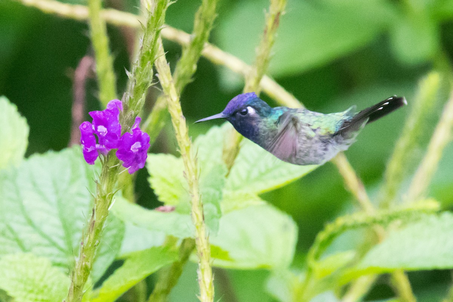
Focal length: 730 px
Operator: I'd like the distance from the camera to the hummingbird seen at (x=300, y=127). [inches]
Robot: Looks like 12.1in.
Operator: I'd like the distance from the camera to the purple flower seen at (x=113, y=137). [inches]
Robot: Looks like 8.6in.
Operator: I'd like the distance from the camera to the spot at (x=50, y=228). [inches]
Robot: Looks like 12.2in.
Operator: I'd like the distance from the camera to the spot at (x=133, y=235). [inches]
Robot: Looks like 14.2in.
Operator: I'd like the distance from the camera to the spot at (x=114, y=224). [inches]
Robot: Looks like 11.7in.
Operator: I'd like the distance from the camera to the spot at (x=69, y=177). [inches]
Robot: Looks like 12.8in.
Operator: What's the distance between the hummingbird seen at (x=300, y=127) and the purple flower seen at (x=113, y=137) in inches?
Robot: roughly 4.3in
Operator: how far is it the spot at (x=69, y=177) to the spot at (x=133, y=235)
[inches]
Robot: About 2.0in apart.
